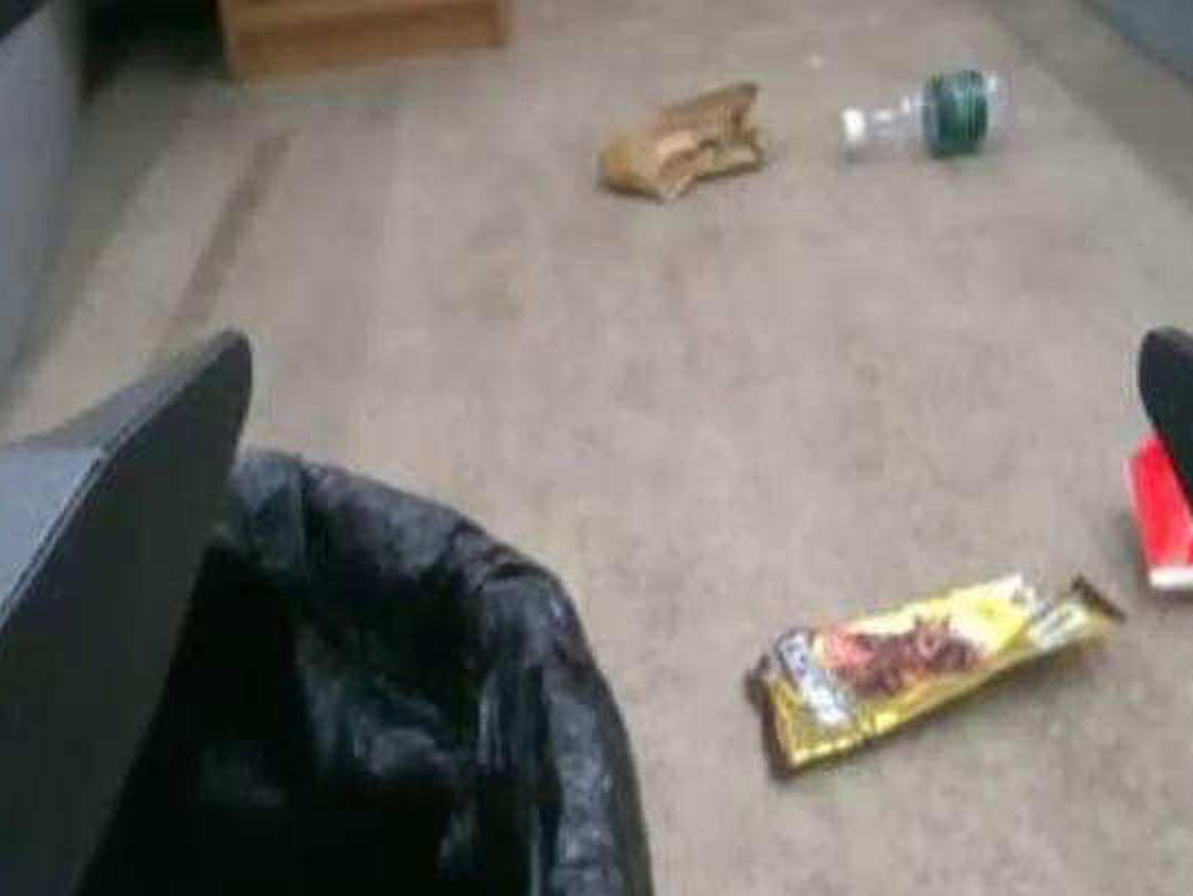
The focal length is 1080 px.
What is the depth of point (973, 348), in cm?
87.2
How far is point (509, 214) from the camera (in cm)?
113.1
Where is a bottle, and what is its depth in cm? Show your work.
Position in the image: (947, 117)
Opposite edges: (844, 114), (1000, 114)
Size in pixels = 1000 - 844 = 156 px
Real size ~ 16.1 cm
Distance from the camera = focal length * real size / size in pixels = 1080 * 16.1 / 156 = 111.5 cm
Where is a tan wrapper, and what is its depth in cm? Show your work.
Position in the image: (852, 683)
Opposite edges: (762, 713), (1097, 591)
Size in pixels = sqrt((1097 - 762)**2 + (713 - 591)**2) = 357 px
Real size ~ 20.3 cm
Distance from the camera = focal length * real size / size in pixels = 1080 * 20.3 / 357 = 61.4 cm
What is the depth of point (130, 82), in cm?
158.0
